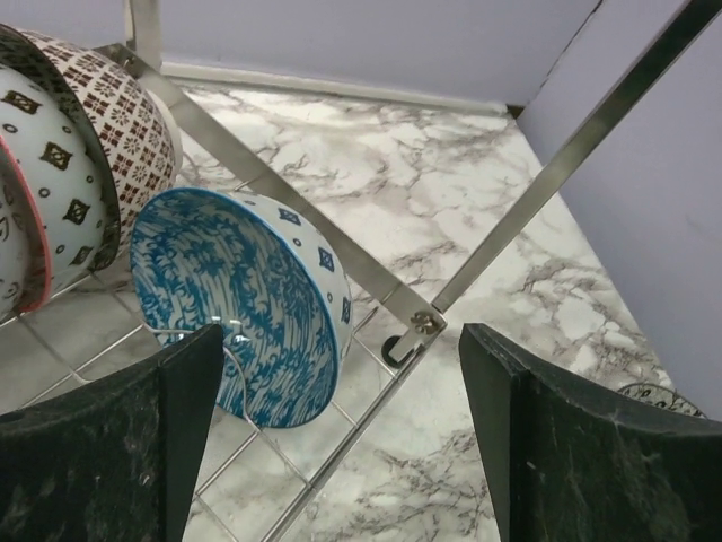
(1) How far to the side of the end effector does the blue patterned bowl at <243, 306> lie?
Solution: 5.9 cm left.
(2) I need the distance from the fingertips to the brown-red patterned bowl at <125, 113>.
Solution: ~14.0 cm.
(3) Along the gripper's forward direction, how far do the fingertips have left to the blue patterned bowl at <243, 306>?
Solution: ~6.3 cm.
